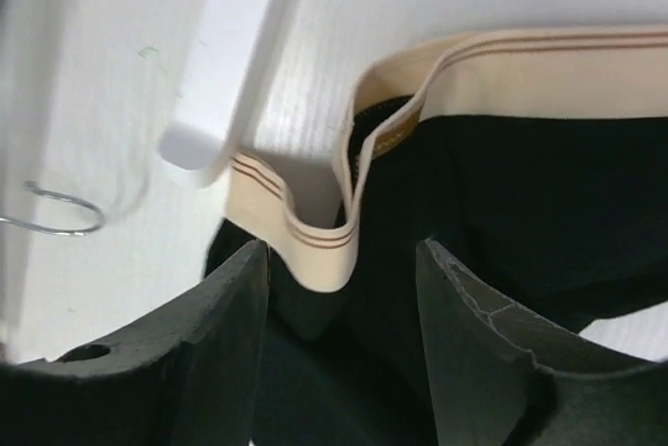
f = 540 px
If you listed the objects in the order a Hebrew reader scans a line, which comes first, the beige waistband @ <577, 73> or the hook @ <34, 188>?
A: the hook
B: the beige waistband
B
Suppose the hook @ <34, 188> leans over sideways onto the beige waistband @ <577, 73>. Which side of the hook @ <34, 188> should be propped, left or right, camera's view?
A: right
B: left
A
